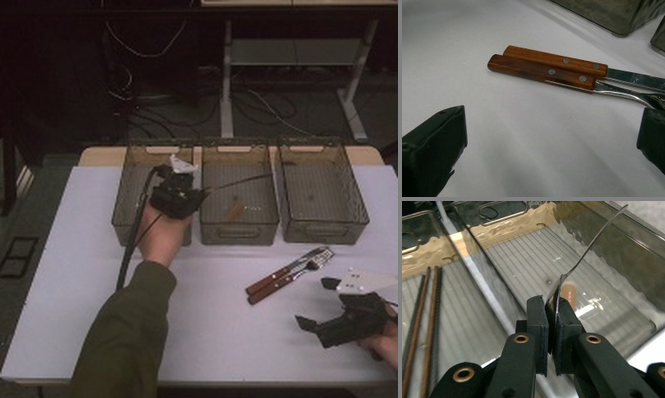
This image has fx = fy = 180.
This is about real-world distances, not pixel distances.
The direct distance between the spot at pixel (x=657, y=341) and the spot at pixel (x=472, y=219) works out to 29 cm.
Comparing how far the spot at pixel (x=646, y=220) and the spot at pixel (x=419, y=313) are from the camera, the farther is the spot at pixel (x=646, y=220).
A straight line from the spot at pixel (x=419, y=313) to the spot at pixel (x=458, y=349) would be 7 cm long.
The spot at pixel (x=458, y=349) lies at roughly 19 cm from the camera.
